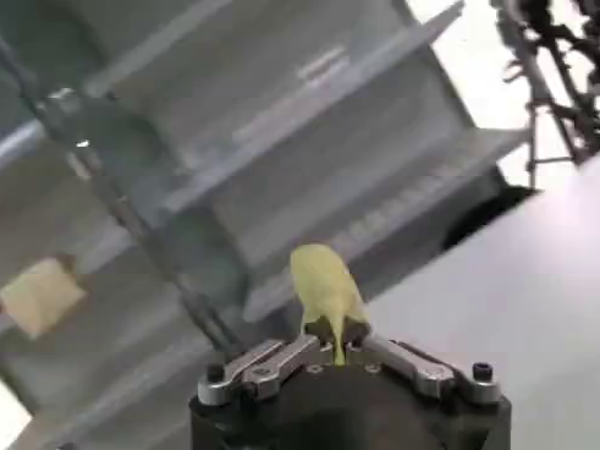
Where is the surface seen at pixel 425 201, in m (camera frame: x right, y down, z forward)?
(0.334, -0.063, 1.062)

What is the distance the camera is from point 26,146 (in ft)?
3.255

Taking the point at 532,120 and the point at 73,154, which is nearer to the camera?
the point at 73,154

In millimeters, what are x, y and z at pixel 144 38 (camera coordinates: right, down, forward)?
(-508, -611, 1337)

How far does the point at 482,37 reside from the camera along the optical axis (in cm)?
140.3

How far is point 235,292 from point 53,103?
655 mm

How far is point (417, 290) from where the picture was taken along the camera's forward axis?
0.559 meters

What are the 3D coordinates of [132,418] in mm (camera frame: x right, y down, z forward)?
(-631, 731, 1521)

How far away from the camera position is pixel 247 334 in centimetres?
107.3

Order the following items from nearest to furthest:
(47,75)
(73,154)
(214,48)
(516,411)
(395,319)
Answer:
(516,411), (395,319), (73,154), (47,75), (214,48)

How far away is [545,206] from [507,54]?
42.91 inches

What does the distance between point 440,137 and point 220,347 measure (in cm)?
99.2

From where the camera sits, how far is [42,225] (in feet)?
4.612

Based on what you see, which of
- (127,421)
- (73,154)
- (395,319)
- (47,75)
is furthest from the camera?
(127,421)

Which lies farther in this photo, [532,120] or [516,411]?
[532,120]

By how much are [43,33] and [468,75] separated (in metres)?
1.340

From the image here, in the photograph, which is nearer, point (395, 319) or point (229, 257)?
point (395, 319)

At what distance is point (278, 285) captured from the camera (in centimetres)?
114.6

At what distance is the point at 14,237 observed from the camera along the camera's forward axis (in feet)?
4.614

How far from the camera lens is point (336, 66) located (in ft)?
4.490

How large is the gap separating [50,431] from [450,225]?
142.3 cm

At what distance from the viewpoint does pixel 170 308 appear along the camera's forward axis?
4.792 ft

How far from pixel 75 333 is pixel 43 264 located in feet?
1.765
